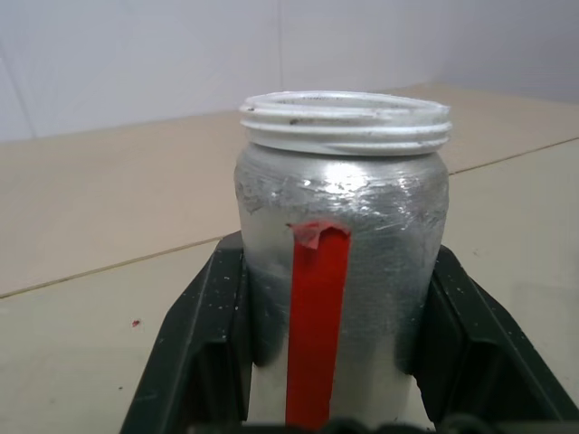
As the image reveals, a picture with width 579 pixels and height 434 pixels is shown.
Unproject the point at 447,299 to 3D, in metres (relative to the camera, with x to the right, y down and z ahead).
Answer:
(0.029, 0.015, 0.065)

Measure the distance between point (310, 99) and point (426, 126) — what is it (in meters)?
0.022

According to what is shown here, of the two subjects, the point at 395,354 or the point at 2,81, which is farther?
the point at 2,81

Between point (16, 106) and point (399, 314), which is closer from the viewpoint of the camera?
point (399, 314)

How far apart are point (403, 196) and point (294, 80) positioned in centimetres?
57.9

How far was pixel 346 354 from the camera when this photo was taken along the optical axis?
6.6 cm

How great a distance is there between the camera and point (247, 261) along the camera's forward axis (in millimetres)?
72

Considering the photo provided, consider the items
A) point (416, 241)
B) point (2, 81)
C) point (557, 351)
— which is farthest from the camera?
point (2, 81)

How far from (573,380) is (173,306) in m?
0.138

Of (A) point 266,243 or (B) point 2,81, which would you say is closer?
(A) point 266,243

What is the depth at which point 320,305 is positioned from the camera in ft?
0.197

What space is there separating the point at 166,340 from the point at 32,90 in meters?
0.523

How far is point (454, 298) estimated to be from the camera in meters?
0.065

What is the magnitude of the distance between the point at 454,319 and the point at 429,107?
0.124 feet

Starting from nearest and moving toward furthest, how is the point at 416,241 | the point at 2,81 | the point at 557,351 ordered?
the point at 416,241 < the point at 557,351 < the point at 2,81

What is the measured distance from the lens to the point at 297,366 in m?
0.064

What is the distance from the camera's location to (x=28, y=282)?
19.2 centimetres

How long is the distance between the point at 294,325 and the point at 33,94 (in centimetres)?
53.4

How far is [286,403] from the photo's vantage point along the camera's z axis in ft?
0.226

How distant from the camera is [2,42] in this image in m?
0.414

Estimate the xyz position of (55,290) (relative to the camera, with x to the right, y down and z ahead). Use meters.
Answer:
(-0.123, 0.038, 0.185)

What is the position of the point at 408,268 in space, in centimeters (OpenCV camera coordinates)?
(2.1, 0.9, 6.3)

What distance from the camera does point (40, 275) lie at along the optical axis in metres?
0.197
